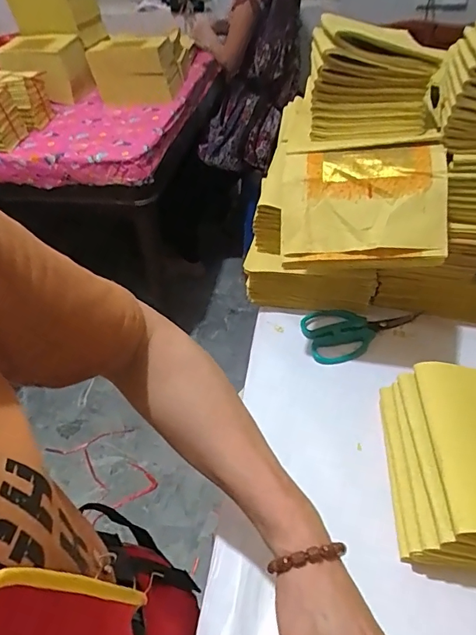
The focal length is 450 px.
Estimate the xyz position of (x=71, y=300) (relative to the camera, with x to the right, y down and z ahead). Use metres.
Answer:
(-0.097, -0.010, 0.261)

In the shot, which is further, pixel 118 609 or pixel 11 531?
pixel 118 609

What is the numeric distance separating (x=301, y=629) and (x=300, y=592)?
18 mm

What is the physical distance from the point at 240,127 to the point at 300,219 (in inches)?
51.36

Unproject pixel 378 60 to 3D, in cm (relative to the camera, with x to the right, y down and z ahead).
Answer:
(14.2, -25.9, 45.3)

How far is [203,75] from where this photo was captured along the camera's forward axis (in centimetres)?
180.8

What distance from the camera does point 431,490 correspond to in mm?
367

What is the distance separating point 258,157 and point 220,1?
2.445 ft

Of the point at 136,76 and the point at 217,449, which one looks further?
the point at 136,76

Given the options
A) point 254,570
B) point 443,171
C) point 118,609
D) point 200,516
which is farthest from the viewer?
point 200,516

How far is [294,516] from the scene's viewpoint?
28.8 centimetres

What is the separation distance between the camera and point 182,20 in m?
1.884

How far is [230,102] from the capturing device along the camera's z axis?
1578mm

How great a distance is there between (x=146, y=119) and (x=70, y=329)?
1.362 meters

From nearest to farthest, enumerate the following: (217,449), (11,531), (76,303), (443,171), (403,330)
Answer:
1. (11,531)
2. (76,303)
3. (217,449)
4. (443,171)
5. (403,330)

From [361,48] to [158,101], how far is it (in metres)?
1.192

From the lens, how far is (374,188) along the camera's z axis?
1.474 feet

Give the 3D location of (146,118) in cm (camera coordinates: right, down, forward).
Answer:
(-29.4, -64.0, 144.5)

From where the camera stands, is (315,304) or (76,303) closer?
(76,303)

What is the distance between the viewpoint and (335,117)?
1.651 ft

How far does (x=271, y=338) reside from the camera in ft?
1.926

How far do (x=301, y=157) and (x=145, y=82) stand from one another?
1.226 metres

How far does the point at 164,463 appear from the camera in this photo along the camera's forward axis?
1.435 meters
